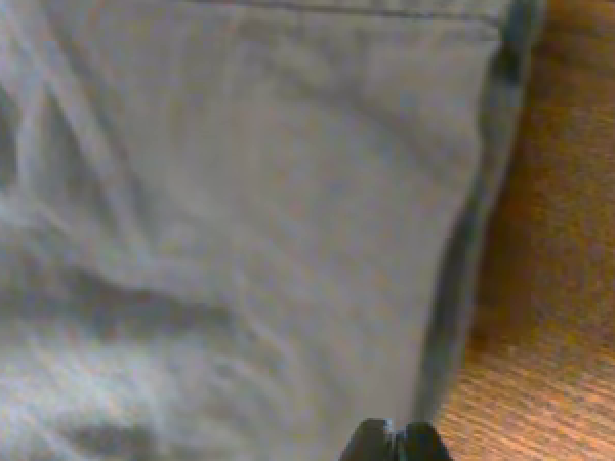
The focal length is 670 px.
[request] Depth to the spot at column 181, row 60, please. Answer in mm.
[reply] 172 mm
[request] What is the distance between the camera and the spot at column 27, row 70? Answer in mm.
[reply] 200 mm
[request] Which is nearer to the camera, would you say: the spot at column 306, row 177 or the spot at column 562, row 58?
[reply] The spot at column 562, row 58
